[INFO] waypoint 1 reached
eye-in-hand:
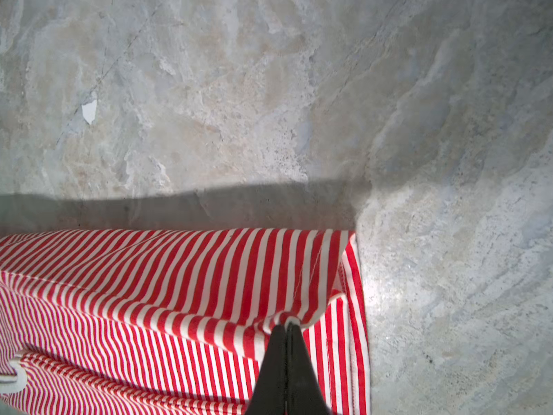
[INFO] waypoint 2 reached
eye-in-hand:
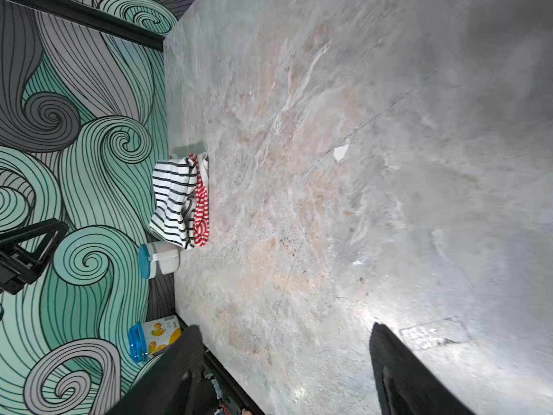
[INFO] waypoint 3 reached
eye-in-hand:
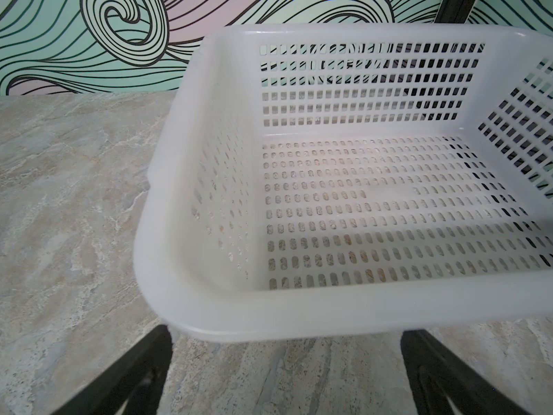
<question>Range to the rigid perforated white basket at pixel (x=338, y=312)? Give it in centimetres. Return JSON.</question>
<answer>{"estimate_cm": 7.2}</answer>
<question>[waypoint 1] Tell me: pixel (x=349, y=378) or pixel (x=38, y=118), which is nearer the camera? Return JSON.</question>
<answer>{"estimate": "pixel (x=349, y=378)"}</answer>
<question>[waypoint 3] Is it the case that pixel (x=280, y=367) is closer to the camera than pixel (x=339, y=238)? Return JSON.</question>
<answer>{"estimate": true}</answer>
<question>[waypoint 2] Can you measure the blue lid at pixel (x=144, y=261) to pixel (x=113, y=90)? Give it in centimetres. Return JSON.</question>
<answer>{"estimate_cm": 42.2}</answer>
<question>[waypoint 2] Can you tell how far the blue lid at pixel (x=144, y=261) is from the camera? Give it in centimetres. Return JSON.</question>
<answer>{"estimate_cm": 61.1}</answer>
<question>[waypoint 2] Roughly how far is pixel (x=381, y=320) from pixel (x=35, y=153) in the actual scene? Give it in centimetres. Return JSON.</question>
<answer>{"estimate_cm": 73.9}</answer>
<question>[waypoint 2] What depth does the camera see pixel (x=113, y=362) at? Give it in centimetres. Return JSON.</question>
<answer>{"estimate_cm": 65.9}</answer>
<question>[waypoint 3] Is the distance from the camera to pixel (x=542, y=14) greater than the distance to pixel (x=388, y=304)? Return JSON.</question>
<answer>{"estimate": true}</answer>
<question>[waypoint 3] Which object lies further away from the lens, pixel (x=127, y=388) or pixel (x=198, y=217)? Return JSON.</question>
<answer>{"estimate": "pixel (x=198, y=217)"}</answer>
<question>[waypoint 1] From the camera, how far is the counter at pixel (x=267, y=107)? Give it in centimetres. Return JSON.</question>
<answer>{"estimate_cm": 15.0}</answer>
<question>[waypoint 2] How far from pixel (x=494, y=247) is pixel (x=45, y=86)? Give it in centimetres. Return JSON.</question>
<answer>{"estimate_cm": 81.6}</answer>
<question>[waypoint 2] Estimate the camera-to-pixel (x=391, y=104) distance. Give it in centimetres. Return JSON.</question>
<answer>{"estimate_cm": 20.8}</answer>
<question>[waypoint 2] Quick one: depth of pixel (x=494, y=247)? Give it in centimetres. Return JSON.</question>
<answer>{"estimate_cm": 16.3}</answer>
